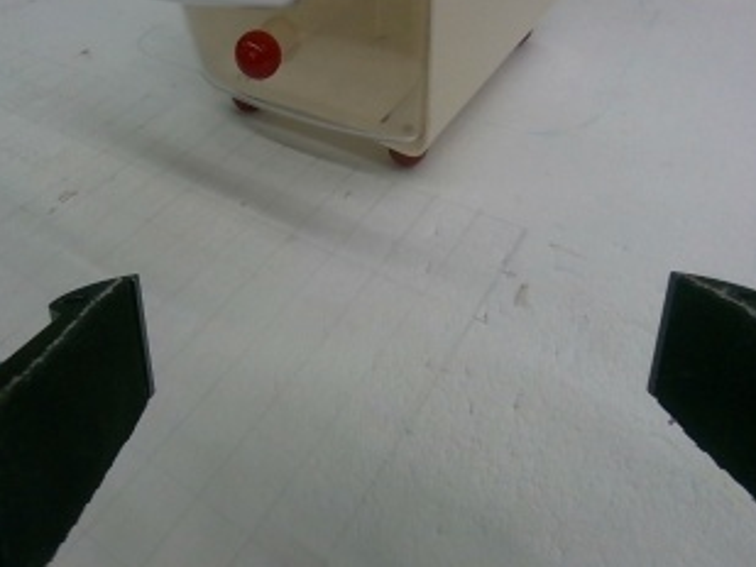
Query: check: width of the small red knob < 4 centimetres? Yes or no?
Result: Yes
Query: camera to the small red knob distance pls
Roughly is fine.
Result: 19 centimetres
